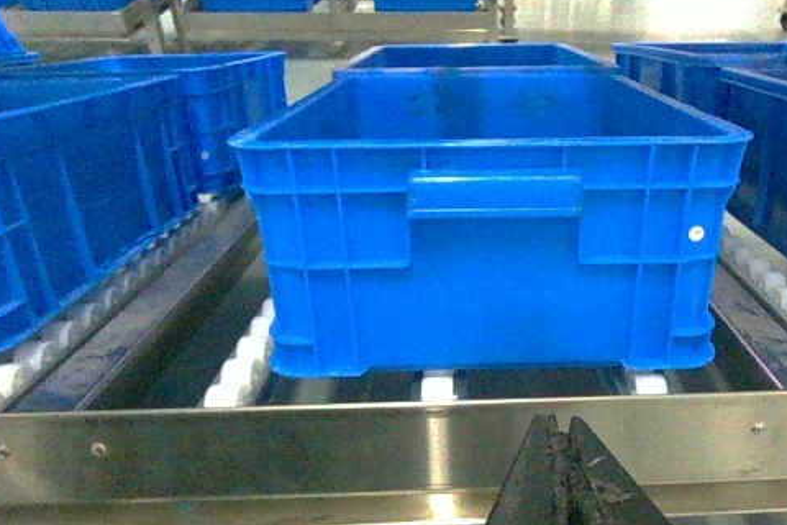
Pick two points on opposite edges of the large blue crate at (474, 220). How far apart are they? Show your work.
Actual size ≈ 28.9 cm
Edges: (259, 225), (722, 215)
Size in the image = √((722 − 259)² + (225 − 215)²) = 463 px
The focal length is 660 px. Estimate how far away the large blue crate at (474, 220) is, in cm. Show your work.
Distance from the camera = focal length × actual size ÷ size in the image = 660 × 28.9 ÷ 463 = 41.2 cm
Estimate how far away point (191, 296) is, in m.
0.560
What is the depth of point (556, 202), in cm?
38.7
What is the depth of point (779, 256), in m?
0.762
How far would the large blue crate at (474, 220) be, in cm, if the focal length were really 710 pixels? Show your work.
Distance from the camera = focal length × actual size ÷ size in the image = 710 × 28.9 ÷ 463 = 44.3 cm
